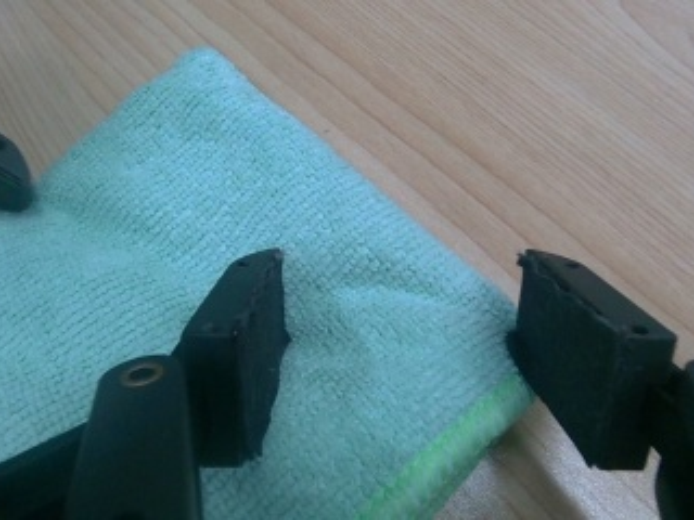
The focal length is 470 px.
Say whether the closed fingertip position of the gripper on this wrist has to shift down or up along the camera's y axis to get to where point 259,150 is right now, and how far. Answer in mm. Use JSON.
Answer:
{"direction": "up", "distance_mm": 32}

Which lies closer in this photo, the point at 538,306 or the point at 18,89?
the point at 538,306

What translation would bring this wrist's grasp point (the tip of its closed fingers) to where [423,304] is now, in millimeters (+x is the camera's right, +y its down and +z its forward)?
(3, 0, -21)

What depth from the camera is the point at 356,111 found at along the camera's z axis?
0.499 ft

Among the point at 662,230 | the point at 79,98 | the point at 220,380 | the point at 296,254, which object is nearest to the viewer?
the point at 220,380

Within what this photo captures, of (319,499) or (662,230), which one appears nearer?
(319,499)

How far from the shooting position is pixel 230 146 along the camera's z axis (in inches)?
4.03

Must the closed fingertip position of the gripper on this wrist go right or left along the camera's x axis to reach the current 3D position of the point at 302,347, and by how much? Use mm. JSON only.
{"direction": "left", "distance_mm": 21}

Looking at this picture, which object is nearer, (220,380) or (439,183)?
(220,380)

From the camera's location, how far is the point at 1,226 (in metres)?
0.104

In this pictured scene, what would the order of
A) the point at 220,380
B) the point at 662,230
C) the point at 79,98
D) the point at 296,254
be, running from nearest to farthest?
the point at 220,380 < the point at 296,254 < the point at 662,230 < the point at 79,98

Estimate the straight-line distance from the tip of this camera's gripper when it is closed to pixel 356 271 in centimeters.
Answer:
2.2

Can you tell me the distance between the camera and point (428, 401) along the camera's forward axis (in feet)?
0.264

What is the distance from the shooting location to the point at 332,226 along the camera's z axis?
0.095 meters

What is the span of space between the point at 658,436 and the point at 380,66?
0.457 feet

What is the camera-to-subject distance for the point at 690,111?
5.72 inches

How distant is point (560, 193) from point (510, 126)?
0.094ft

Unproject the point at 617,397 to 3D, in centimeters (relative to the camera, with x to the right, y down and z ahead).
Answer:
(3.8, 1.9, 6.5)

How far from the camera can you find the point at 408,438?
7.7 cm

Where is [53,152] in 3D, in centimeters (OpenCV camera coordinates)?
(-9.2, -3.4, 15.0)

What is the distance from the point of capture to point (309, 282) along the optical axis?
0.093 metres

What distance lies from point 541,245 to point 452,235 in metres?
0.023

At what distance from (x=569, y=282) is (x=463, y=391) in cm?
2.6

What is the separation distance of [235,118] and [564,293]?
7.6 centimetres

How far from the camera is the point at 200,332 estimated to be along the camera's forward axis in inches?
2.58

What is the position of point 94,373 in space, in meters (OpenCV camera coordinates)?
(-0.045, 0.020, 0.085)
